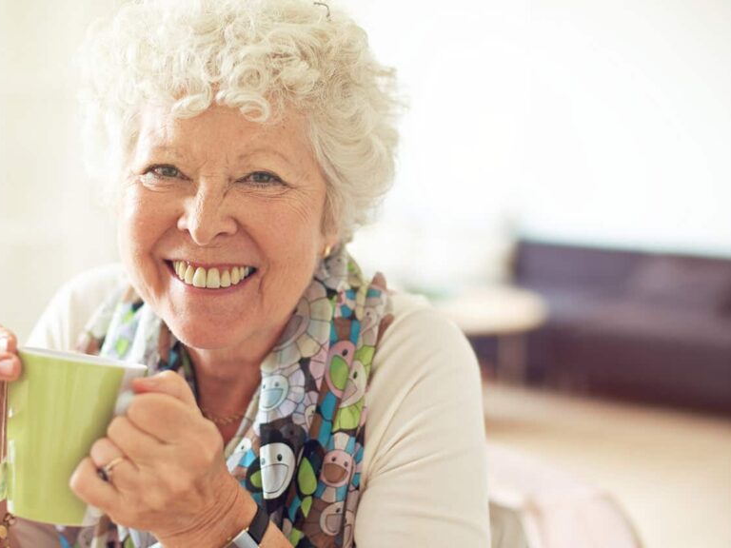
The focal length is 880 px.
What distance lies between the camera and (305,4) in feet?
3.61

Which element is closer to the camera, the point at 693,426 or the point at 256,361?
the point at 256,361

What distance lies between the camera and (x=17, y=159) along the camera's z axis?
2.08 metres

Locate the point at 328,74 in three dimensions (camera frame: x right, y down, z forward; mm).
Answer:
(-46, -248, 1089)

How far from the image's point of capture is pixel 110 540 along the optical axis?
116 cm

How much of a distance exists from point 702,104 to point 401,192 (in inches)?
109

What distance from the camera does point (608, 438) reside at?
5.08m

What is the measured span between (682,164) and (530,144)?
1.32 meters

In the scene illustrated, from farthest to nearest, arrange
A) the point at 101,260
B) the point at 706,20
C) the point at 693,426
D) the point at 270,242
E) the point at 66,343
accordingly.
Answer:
the point at 706,20 > the point at 693,426 > the point at 101,260 > the point at 66,343 > the point at 270,242

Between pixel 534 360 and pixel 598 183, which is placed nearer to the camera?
pixel 534 360

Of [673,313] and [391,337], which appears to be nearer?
[391,337]

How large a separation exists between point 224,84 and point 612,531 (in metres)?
0.89

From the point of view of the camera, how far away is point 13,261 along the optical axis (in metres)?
2.10

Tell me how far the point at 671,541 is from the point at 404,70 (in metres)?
5.61

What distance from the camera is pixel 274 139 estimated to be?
1054 millimetres

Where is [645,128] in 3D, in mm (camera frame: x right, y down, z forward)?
(2288, -1187, 7277)

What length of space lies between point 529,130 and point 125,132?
23.0 ft

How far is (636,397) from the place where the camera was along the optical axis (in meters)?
5.97

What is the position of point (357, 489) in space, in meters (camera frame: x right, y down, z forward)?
(-0.01, 0.28, 1.13)

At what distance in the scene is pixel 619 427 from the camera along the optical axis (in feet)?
17.5

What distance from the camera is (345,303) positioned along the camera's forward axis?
1.25 m

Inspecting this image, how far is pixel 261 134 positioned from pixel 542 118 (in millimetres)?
7009

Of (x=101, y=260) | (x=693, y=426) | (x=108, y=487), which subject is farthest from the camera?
(x=693, y=426)
